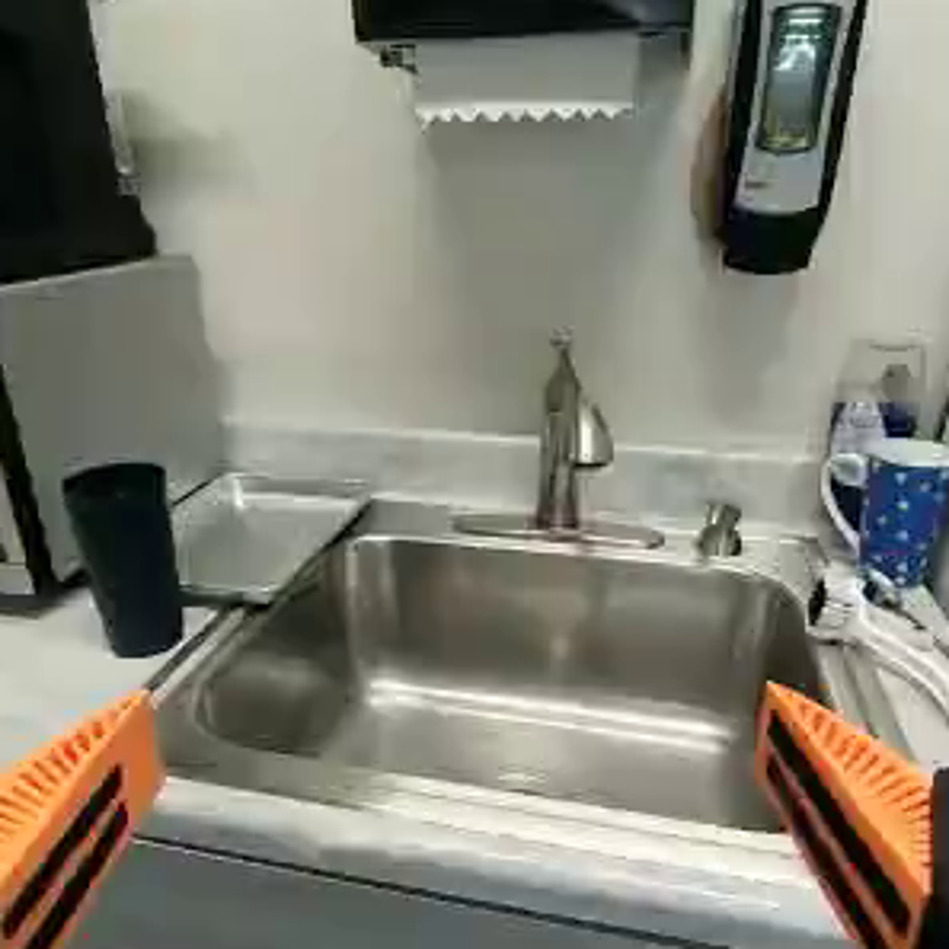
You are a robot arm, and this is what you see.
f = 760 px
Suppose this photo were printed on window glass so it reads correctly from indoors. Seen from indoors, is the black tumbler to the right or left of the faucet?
Left.
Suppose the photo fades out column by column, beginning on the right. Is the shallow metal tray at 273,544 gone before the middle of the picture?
No.
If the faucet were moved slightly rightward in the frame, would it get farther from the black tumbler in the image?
Yes.
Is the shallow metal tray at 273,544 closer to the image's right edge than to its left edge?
No.
